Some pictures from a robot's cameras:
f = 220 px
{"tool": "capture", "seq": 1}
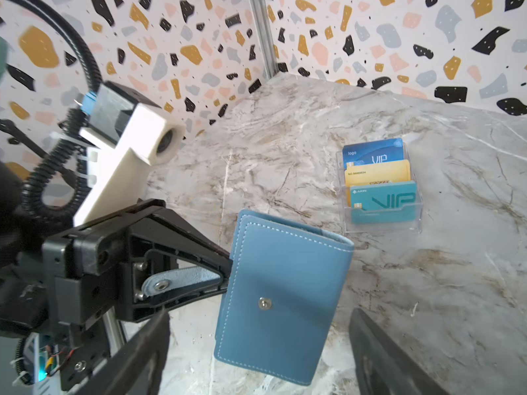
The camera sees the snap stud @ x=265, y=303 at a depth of 152 mm.
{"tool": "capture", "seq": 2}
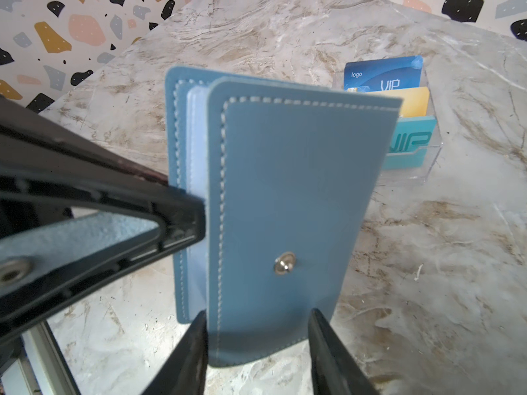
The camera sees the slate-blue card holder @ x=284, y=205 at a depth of 72 mm.
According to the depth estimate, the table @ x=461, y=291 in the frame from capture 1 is 268 mm from the camera.
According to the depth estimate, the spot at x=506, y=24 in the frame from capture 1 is 359 mm from the camera.
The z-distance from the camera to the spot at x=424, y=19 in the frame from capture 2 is 383 mm.
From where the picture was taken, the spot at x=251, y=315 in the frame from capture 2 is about 85 mm away.
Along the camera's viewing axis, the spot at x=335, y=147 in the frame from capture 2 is 71 mm out.
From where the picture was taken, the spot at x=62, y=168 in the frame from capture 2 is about 60 mm away.
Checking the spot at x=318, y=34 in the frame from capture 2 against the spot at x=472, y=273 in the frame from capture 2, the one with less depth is the spot at x=472, y=273 in the frame from capture 2.
